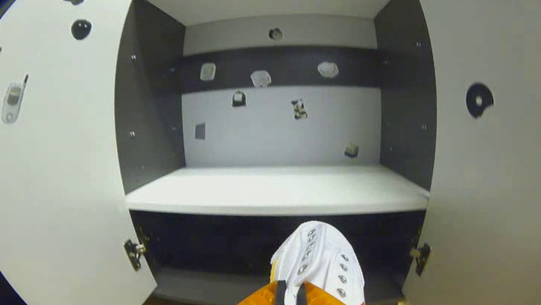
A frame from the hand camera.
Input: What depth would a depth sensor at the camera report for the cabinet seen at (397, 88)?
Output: Estimated at 16.4 inches.
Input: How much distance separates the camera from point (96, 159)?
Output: Roughly 10.6 inches.
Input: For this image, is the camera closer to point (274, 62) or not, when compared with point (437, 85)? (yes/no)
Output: No
